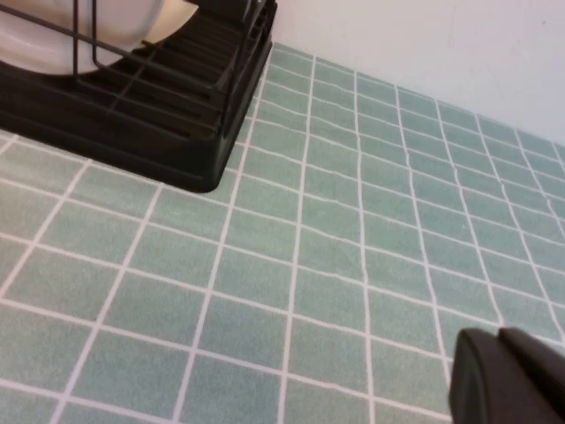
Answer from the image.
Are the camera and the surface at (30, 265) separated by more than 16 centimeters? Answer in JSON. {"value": true}
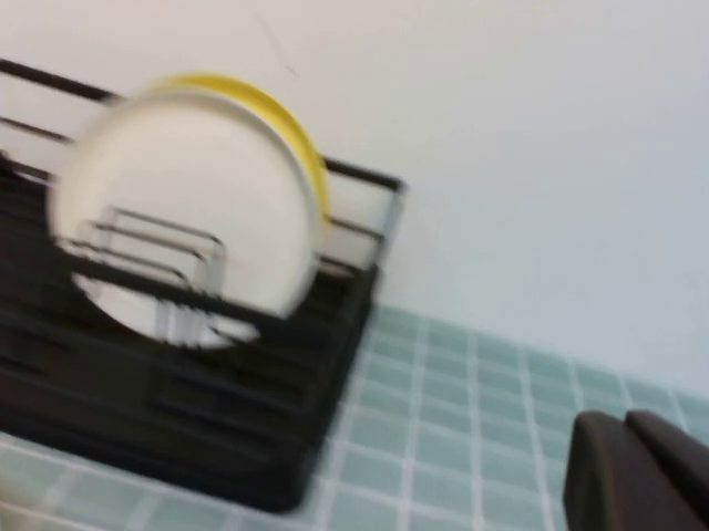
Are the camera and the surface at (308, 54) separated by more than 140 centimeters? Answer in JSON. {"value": false}
